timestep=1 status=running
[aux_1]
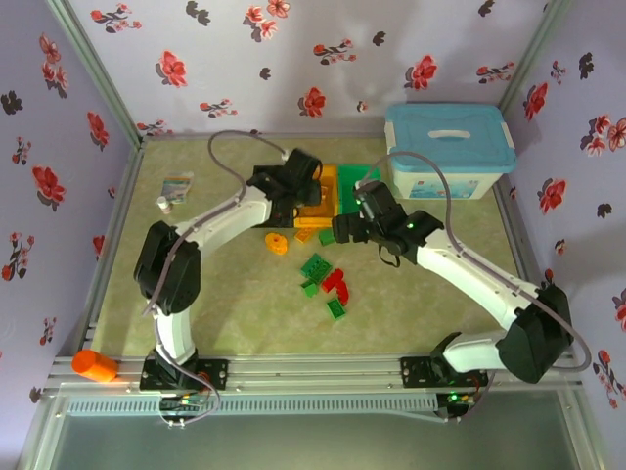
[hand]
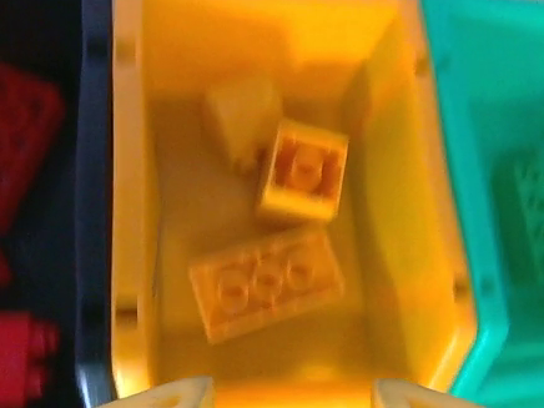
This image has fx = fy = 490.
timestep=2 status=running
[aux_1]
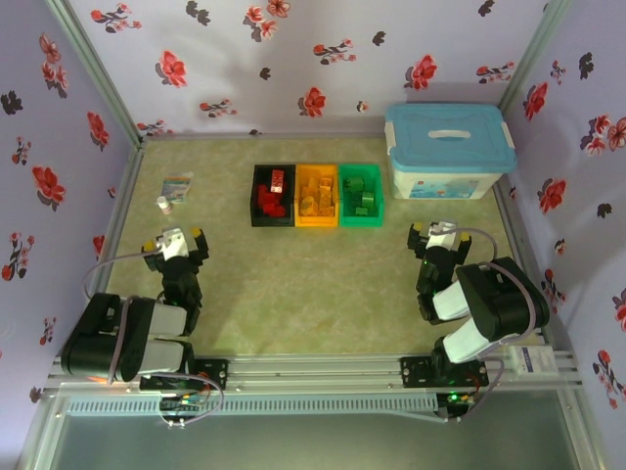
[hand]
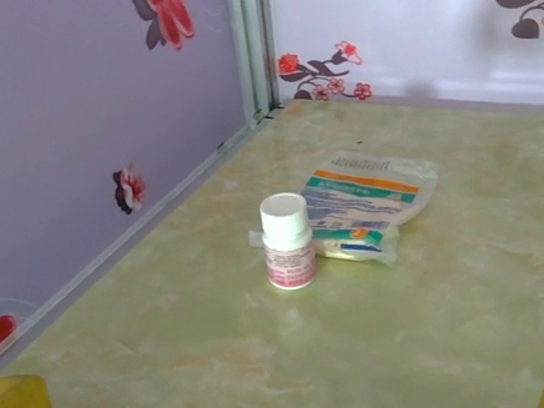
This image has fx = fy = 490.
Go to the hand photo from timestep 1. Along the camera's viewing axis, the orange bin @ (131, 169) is 6.3 in out.
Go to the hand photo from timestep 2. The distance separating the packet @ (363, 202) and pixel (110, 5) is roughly 9.8 in.
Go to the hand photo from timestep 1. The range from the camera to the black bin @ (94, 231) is 6.1 in.
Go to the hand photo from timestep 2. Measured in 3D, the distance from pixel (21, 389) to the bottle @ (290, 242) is 7.4 in.
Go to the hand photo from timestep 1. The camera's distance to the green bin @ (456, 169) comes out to 7.2 in.
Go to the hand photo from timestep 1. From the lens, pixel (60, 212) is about 8.9 in away.
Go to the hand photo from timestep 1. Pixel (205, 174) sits 9.6 in from the camera.
